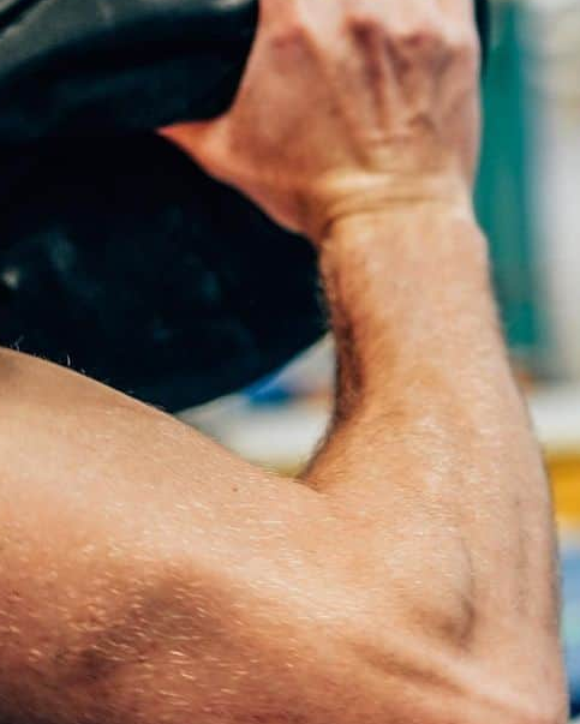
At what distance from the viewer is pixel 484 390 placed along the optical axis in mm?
992

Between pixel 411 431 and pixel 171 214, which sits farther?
pixel 171 214

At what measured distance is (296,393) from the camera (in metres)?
11.7

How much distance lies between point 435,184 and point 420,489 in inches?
10.2

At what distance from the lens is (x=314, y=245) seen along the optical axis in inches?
45.3

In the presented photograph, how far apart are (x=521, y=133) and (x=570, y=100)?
586cm

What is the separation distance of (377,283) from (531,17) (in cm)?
1321

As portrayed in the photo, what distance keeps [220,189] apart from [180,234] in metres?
0.04

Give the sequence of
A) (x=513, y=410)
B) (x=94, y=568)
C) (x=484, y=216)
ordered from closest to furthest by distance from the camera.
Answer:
(x=94, y=568)
(x=513, y=410)
(x=484, y=216)

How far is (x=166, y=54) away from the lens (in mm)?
1058

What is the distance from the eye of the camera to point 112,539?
82cm

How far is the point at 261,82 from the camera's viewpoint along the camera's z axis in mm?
1083

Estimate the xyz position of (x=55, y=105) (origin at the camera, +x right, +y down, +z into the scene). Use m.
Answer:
(-0.14, -0.15, 1.04)

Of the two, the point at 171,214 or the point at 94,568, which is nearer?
the point at 94,568

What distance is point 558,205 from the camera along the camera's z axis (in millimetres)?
17918

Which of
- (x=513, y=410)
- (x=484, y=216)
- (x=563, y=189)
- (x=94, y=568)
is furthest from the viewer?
(x=563, y=189)

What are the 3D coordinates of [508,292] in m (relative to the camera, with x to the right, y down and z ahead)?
(1.58, -0.51, 12.91)

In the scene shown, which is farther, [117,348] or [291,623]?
[117,348]

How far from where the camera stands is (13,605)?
81 centimetres

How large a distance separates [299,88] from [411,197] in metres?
0.10

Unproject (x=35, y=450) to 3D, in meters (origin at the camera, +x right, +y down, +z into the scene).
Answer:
(-0.12, 0.04, 0.83)

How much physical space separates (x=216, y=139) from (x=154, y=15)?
4.4 inches

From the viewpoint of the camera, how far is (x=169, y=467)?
0.86 meters
